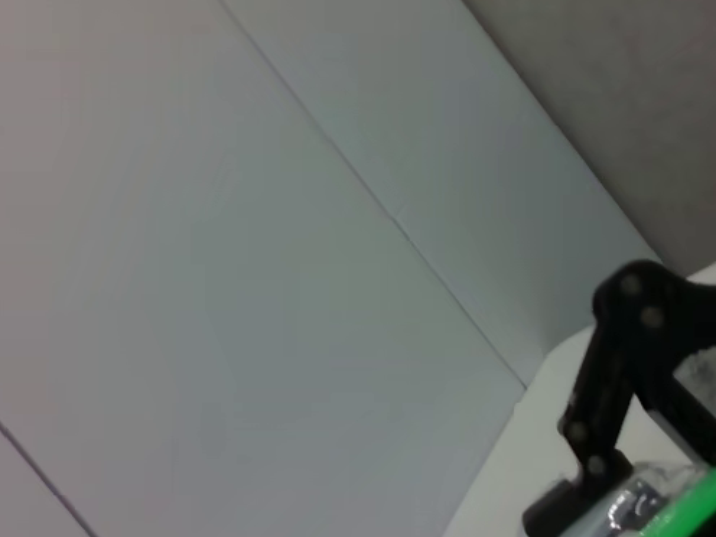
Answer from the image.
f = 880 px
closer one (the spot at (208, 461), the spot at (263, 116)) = spot at (208, 461)
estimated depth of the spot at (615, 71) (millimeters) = 1036
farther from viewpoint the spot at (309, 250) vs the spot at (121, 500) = spot at (309, 250)
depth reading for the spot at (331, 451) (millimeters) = 625
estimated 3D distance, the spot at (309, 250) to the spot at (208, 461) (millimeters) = 209
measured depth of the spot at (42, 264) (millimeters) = 531
